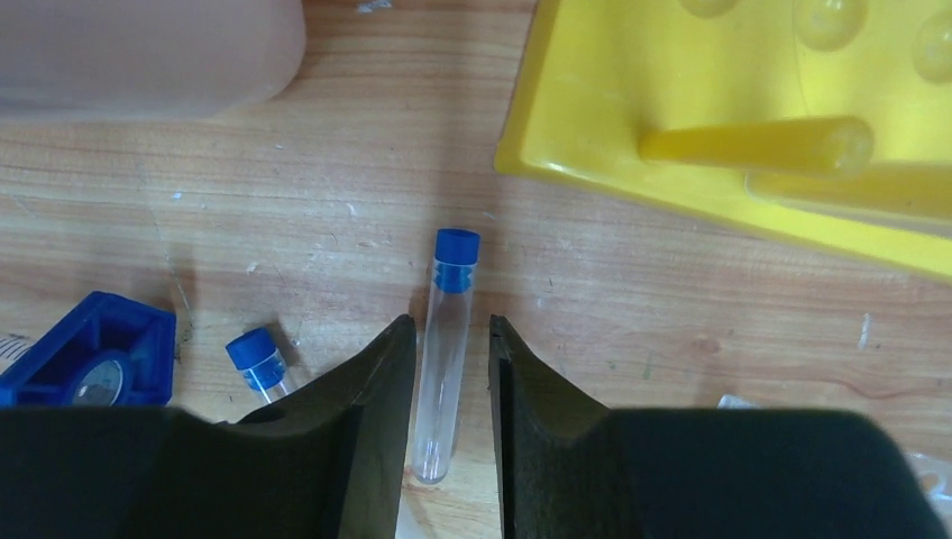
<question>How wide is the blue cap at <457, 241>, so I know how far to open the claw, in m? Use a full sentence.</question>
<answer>In reality, the blue cap at <457, 241> is 0.013 metres wide.</answer>
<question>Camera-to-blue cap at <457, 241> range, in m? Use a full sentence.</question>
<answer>The blue cap at <457, 241> is at a depth of 0.139 metres.</answer>
